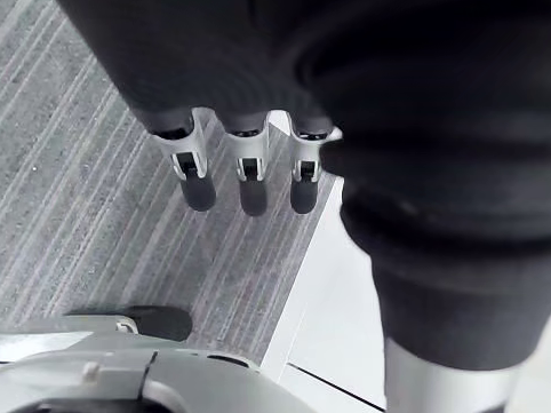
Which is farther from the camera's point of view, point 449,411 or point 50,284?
point 50,284

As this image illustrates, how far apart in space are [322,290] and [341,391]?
0.593 ft

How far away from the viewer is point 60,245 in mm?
528

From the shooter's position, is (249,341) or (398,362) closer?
(398,362)

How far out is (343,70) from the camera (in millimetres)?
57

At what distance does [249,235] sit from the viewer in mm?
603

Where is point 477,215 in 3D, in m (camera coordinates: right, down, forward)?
(0.032, 0.001, 0.052)

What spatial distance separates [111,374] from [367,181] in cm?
9.1

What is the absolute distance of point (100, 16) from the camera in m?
0.077

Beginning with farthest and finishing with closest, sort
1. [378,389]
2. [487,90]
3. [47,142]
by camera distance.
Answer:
1. [47,142]
2. [378,389]
3. [487,90]

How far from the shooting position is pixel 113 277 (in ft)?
1.766

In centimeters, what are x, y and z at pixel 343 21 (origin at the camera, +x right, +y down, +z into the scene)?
(1.0, -2.8, 5.4)

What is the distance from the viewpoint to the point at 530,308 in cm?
5.6

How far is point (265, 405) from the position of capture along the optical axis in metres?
0.081

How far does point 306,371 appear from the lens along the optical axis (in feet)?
1.694

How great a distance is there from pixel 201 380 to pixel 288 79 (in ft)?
0.247

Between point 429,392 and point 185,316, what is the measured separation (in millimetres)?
539

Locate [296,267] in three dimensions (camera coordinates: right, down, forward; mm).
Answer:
(40, 108, 624)

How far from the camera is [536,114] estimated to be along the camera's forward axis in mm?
45

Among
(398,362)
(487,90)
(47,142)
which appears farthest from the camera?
(47,142)

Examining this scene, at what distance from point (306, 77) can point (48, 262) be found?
1.862 ft

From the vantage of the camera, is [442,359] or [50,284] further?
[50,284]

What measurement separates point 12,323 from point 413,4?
0.617 metres
